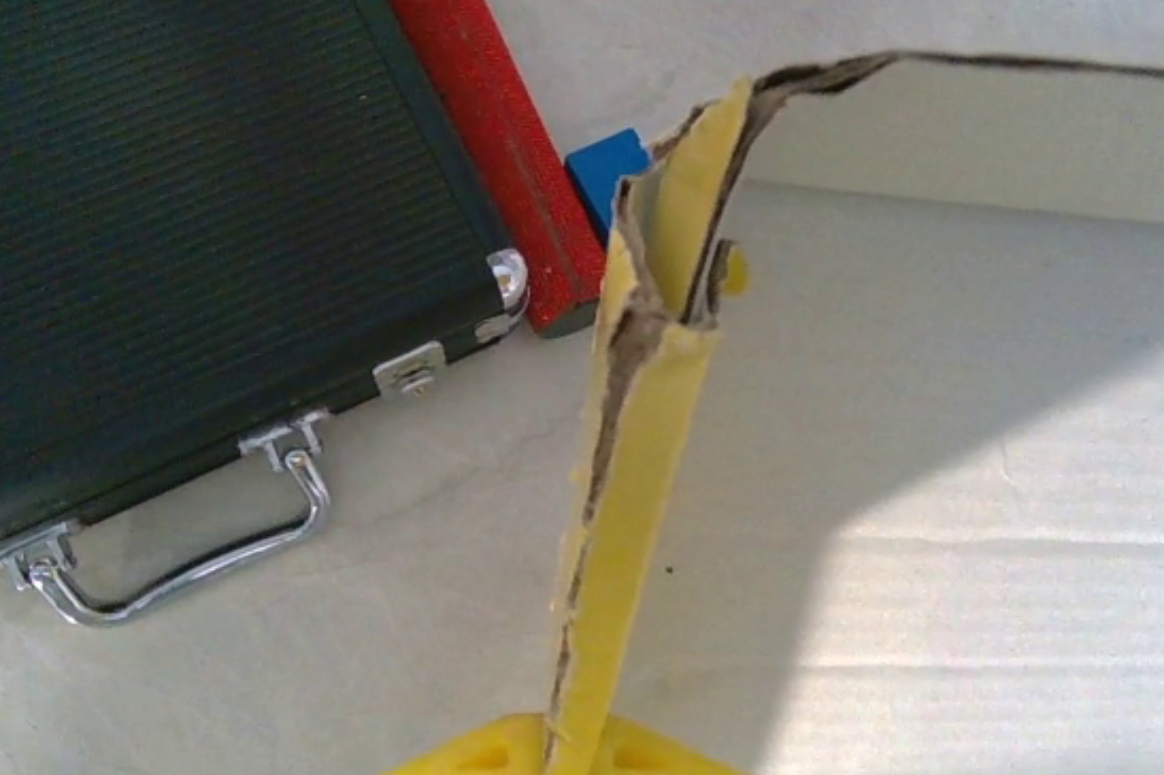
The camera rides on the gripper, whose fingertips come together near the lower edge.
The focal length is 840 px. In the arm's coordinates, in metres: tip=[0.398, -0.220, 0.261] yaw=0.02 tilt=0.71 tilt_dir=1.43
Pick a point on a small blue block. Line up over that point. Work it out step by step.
Small blue block: at (605, 160)
Going straight down, the gripper lands at: (478, 690)
Gap right in the image ≈ 0.047 m
Gap up in the image ≈ 0.206 m
Image right, in the arm's axes = (cos(yaw), sin(yaw)) = (cos(0.02), sin(0.02)) = (1.000, 0.020)
Image up, in the arm's axes = (-sin(yaw), cos(yaw)) = (-0.020, 1.000)
Move = gap right × image right + gap up × image up = 0.047 × (1.000, 0.020) + 0.206 × (-0.020, 1.000) = (0.043, 0.207) m
Target = tip + move = (0.398, -0.220) + (0.043, 0.207) = (0.441, -0.013) m
Distance to move = √(0.043² + 0.207²) = 0.211 m
Lined up before moving (within 0.02 m)? 0.211 ≥ 0.02, so no
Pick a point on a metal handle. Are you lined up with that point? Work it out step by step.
Metal handle: at (198, 571)
Going straight down, the gripper lands at: (478, 690)
Gap right in the image ≈ -0.105 m
Gap up in the image ≈ 0.044 m
Image right, in the arm's axes = (cos(yaw), sin(yaw)) = (cos(0.02), sin(0.02)) = (1.000, 0.020)
Image up, in the arm's axes = (-sin(yaw), cos(yaw)) = (-0.020, 1.000)
Move = gap right × image right + gap up × image up = -0.105 × (1.000, 0.020) + 0.044 × (-0.020, 1.000) = (-0.106, 0.042) m
Target = tip + move = (0.398, -0.220) + (-0.106, 0.042) = (0.292, -0.178) m
Distance to move = √((-0.106)² + 0.042²) = 0.114 m
Lined up (within 0.02 m)? 0.114 ≥ 0.02, so no
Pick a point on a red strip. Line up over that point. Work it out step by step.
Red strip: at (486, 109)
Going straight down, the gripper lands at: (478, 690)
Gap right in the image ≈ -0.002 m
Gap up in the image ≈ 0.221 m
Image right, in the arm's axes = (cos(yaw), sin(yaw)) = (cos(0.02), sin(0.02)) = (1.000, 0.020)
Image up, in the arm's axes = (-sin(yaw), cos(yaw)) = (-0.020, 1.000)
Move = gap right × image right + gap up × image up = -0.002 × (1.000, 0.020) + 0.221 × (-0.020, 1.000) = (-0.006, 0.221) m
Target = tip + move = (0.398, -0.220) + (-0.006, 0.221) = (0.392, 0.001) m
Distance to move = √((-0.006)² + 0.221²) = 0.221 m
Lined up before moving (within 0.02 m)? 0.221 ≥ 0.02, so no
